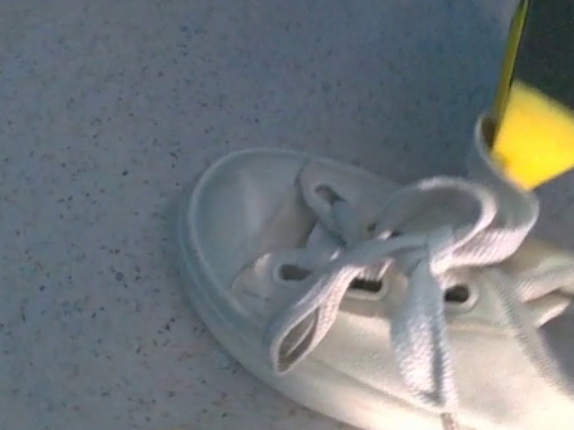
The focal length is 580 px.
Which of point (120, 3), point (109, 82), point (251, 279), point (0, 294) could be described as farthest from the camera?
point (120, 3)

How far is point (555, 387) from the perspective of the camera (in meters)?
0.162

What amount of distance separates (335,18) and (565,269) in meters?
0.244

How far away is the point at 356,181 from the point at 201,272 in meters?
0.075

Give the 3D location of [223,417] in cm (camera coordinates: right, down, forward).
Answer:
(-2.8, 8.8, 25.2)

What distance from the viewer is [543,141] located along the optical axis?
178 millimetres

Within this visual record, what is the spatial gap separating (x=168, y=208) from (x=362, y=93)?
0.413 feet

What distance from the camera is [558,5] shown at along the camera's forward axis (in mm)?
165

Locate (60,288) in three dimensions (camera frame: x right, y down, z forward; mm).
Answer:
(-111, 37, 299)

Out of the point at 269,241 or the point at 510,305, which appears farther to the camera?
the point at 269,241

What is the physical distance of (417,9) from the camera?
36.4 cm

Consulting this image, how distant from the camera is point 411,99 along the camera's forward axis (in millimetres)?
328

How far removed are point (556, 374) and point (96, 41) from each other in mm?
340

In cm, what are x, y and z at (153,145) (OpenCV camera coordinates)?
(-7.4, -3.8, 33.8)

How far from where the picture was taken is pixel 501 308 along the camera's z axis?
0.169 meters

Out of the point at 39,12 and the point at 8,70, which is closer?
the point at 8,70

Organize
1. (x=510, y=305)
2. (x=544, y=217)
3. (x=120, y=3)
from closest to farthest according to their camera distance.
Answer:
(x=510, y=305) → (x=544, y=217) → (x=120, y=3)

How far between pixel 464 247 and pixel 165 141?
211 millimetres

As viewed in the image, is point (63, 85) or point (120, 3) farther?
point (120, 3)

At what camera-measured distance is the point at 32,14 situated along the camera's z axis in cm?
41.2

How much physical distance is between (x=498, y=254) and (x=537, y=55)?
60 millimetres

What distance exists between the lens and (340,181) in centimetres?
24.7

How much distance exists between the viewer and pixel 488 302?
0.564 ft
